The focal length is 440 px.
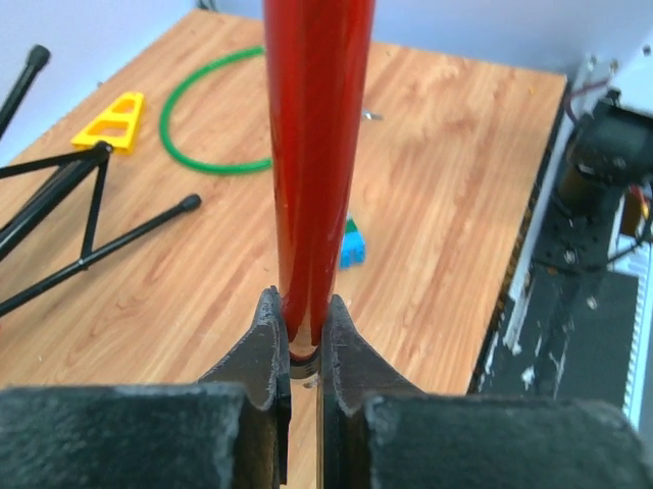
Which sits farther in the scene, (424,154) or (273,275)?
(424,154)

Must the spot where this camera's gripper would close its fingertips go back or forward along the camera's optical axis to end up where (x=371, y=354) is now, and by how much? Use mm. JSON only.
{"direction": "back", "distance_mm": 55}

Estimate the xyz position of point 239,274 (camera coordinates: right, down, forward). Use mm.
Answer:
(-100, 34, 501)

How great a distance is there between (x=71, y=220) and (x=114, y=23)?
0.403 meters

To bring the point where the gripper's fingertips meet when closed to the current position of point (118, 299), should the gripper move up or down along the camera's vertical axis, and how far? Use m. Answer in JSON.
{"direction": "down", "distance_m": 0.043}

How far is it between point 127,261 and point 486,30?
647 mm

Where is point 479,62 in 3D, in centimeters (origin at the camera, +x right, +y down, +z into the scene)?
(24.1, -28.8, 70.5)

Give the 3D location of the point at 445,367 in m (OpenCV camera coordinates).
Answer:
(0.114, 0.118, 0.425)

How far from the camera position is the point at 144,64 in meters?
0.774

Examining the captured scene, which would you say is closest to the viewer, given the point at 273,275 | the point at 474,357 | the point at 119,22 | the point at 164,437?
the point at 164,437

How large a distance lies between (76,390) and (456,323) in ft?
1.470

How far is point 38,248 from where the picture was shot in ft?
1.782

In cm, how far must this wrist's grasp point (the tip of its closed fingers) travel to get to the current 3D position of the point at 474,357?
33.0

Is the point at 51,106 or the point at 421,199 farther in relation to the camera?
the point at 51,106

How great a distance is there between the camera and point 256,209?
0.556 meters

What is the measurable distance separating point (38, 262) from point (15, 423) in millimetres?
600

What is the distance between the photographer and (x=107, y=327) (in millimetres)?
472

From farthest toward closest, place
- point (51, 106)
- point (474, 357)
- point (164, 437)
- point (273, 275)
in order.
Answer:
point (51, 106)
point (273, 275)
point (474, 357)
point (164, 437)

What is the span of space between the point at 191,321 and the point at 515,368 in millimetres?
330

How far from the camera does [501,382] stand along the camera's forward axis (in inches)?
16.25

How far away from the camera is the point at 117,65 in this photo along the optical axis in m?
0.787

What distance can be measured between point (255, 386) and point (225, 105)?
676mm

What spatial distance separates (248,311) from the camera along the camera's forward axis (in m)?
0.472

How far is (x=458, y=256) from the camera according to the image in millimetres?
497

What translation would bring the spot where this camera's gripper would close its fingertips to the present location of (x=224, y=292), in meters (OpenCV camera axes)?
(-0.107, 0.035, 0.339)

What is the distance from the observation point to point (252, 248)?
20.54 inches

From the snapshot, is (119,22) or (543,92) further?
(119,22)
